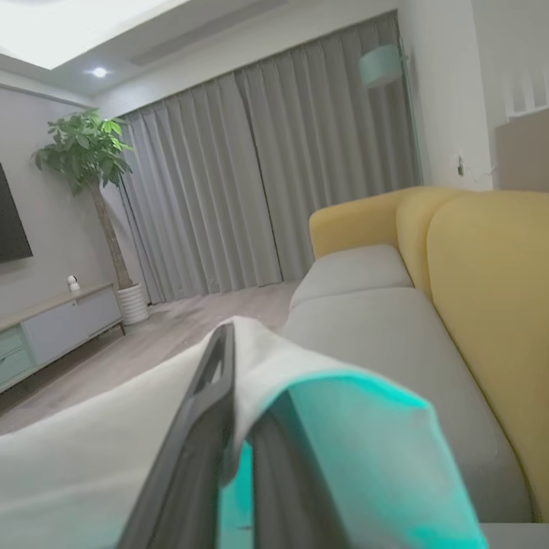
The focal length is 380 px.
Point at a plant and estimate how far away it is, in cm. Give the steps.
Pixel: (82, 155)
Endpoints: (70, 116), (127, 287)
Apparent span = sqrt((127 - 70)^2 + (287 - 116)^2) = 180 px
Physical span ≈ 160.2 cm
Distance from the camera = focal length * physical span / apparent span = 380 * 160.2 / 180 = 338.2 cm
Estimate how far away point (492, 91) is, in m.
1.444
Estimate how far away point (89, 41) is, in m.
3.017
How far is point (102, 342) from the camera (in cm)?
335.1
